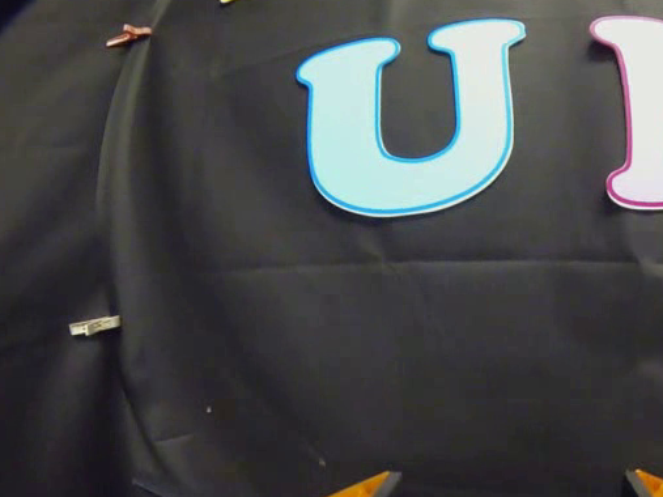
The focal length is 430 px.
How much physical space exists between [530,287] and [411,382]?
0.676ft

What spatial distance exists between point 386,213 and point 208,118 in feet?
1.325

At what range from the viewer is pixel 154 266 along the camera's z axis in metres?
0.751

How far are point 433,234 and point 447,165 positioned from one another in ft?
0.324

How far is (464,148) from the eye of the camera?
1.612 feet

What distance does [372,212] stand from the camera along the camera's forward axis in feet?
1.781

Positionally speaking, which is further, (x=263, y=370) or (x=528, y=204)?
(x=263, y=370)

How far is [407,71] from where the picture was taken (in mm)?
534

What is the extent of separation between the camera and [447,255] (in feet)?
1.624

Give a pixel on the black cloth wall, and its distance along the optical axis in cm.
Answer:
[508, 357], 45.6 cm

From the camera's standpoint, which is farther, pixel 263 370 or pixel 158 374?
pixel 158 374

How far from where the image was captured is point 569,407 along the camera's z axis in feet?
1.367

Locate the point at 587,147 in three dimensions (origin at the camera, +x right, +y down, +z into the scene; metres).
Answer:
(0.279, -0.148, 0.422)

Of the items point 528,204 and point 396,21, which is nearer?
point 528,204

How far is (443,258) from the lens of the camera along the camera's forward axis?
0.497 m

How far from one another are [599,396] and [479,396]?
15.1 centimetres

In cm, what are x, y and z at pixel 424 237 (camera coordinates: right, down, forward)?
(11.1, -1.5, 50.9)

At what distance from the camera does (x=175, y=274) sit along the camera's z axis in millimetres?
719
